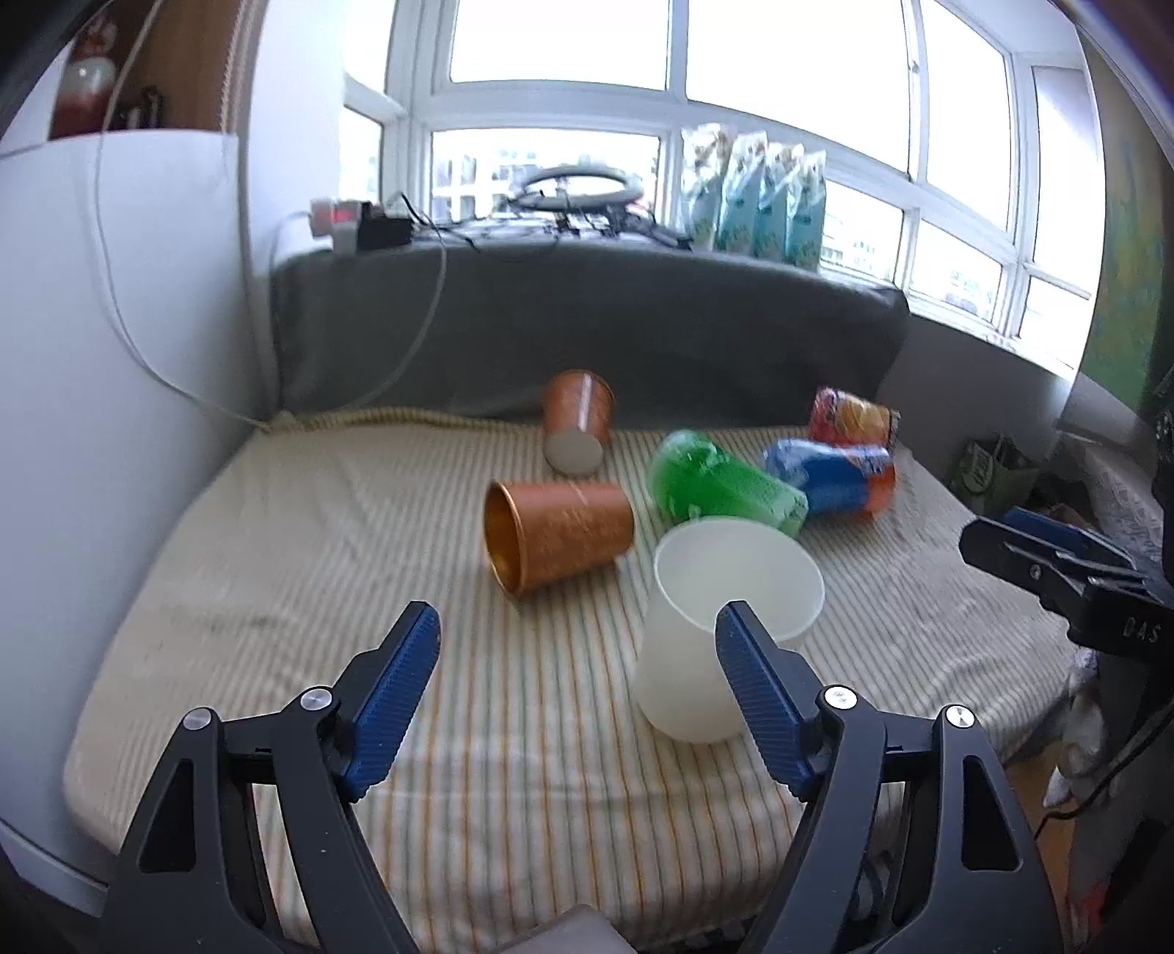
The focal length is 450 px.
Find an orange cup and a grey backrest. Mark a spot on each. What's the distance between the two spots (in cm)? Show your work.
Orange cup: pixel (544, 531), depth ≈ 26.1 cm
Grey backrest: pixel (695, 339), depth ≈ 50.6 cm
Gap in the image plane ≈ 25.7 cm
Depth gap = 50.6 - 26.1 = 24.5 cm
Distance = sqrt(gap in the image plane^2 + depth gap^2) = sqrt(25.7^2 + 24.5^2) = 35.5 cm
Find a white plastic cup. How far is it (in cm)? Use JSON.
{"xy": [711, 561], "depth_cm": 21.1}
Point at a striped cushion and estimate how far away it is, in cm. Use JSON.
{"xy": [532, 796], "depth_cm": 17.5}
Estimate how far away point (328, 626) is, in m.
0.247
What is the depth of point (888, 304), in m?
0.483
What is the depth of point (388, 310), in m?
0.454
